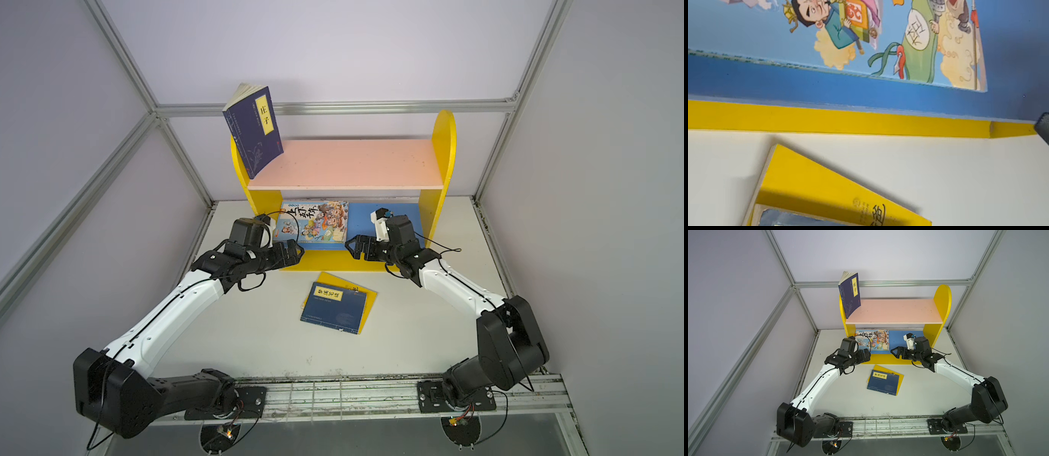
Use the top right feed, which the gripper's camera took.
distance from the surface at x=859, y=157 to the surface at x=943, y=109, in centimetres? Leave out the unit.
15
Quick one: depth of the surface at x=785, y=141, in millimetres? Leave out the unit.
304
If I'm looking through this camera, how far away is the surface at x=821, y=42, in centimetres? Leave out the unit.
15
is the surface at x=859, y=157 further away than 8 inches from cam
yep
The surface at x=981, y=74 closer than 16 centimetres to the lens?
nope
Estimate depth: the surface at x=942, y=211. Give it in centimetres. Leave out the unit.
43
